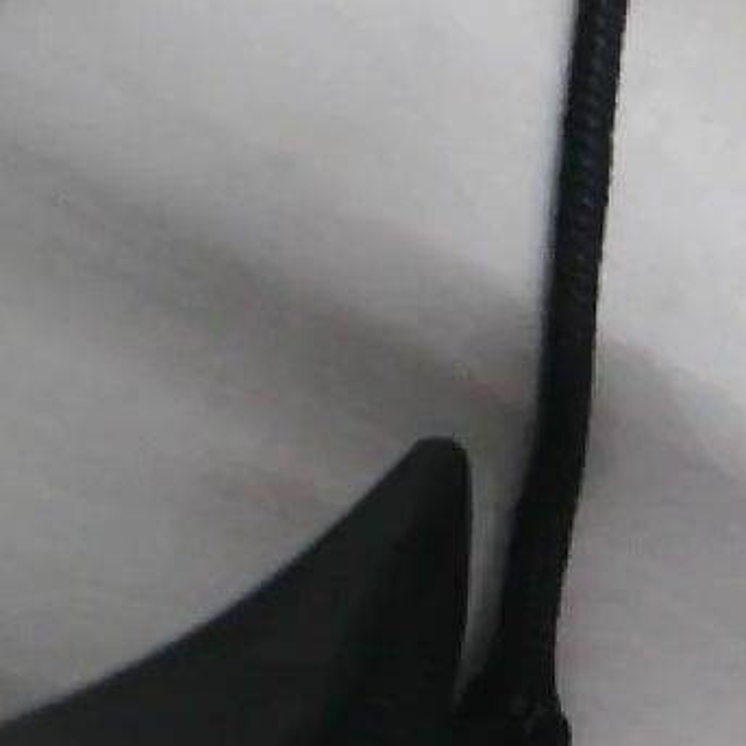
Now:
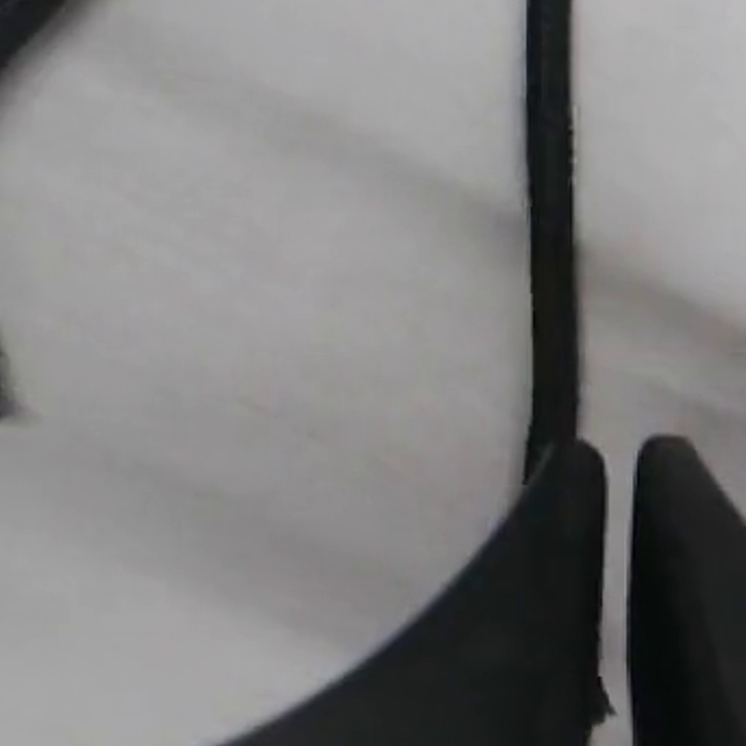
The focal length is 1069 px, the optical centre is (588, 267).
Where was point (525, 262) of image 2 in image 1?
[550, 319]
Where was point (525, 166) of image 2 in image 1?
[559, 209]
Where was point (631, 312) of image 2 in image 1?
[664, 378]
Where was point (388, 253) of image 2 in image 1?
[389, 304]
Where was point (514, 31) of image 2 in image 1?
[560, 55]
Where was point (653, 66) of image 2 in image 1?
[708, 106]
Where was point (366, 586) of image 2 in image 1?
hidden
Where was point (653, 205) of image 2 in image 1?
[696, 259]
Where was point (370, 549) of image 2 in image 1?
hidden
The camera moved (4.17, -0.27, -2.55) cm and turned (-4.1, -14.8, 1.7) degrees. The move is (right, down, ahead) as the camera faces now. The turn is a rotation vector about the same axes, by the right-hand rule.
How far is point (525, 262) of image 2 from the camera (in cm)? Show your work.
In image 1: (550, 319)
Lens distortion: small
Without the rotation = (550, 319) rotated by (4.1, 14.8, -1.7) degrees = (831, 239)
Shift in x = 831 − 525 = 306 px
Pixels from centre = 831 − 588 = 243 px
Depth = (focal length × move right − pixels from centre × move ahead) / shift = (1069 × 4.17 − 243 × (-2.55)) / 306 = (4457.73 − (-619.65)) / 306 = 5077.38 / 306 = 16.6 cm
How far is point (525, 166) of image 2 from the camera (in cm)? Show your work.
In image 1: (559, 209)
Lens distortion: small
Without the rotation = (559, 209) rotated by (4.1, 14.8, -1.7) degrees = (837, 126)
Shift in x = 837 − 525 = 312 px
Pixels from centre = 837 − 588 = 249 px
Depth = (focal length × move right − pixels from centre × move ahead) / shift = (1069 × 4.17 − 249 × (-2.55)) / 312 = (4457.73 − (-634.95)) / 312 = 5092.68 / 312 = 16.3 cm
